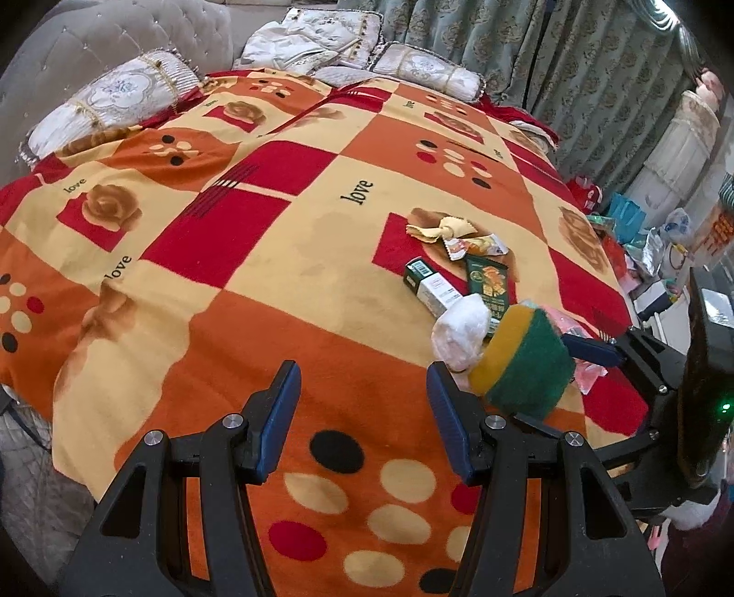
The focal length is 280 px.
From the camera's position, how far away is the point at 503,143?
0.628 metres

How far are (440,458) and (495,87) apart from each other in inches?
79.65

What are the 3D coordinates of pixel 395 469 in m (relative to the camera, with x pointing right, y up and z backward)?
(0.021, -0.108, -0.157)

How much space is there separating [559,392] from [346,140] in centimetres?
43.3

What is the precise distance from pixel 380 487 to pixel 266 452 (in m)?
0.113

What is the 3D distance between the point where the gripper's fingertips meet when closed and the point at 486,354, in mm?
84

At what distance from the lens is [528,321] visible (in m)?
0.150

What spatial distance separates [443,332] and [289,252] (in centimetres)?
15.0

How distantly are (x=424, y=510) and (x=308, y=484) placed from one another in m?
0.075

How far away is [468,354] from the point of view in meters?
0.165

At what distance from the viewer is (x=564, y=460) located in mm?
57

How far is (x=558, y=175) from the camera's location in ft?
2.130

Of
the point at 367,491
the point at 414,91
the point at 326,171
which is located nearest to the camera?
the point at 367,491

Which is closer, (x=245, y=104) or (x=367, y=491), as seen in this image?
(x=367, y=491)

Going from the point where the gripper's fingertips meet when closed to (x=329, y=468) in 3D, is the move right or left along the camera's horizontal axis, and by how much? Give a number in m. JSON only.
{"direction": "left", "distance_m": 0.020}

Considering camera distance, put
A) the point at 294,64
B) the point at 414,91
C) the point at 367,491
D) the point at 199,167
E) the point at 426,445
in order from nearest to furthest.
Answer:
the point at 367,491, the point at 426,445, the point at 199,167, the point at 414,91, the point at 294,64

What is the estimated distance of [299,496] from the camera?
0.136 meters

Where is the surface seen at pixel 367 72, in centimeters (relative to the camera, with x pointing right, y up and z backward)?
(2.1, 130.4, -123.5)

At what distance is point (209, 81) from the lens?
2.191 feet

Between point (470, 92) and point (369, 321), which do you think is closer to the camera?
point (369, 321)

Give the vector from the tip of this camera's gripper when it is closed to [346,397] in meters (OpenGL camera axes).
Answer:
(-0.011, -0.030, -0.050)

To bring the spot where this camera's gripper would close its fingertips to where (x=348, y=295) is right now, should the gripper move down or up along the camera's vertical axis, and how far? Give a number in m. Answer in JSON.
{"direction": "up", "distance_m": 0.039}

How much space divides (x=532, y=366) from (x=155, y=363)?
0.253 metres

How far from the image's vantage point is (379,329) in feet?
0.714

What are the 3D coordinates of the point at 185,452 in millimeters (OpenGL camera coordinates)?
(-55, -47, -65)

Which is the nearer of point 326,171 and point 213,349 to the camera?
point 213,349

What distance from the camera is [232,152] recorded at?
498mm
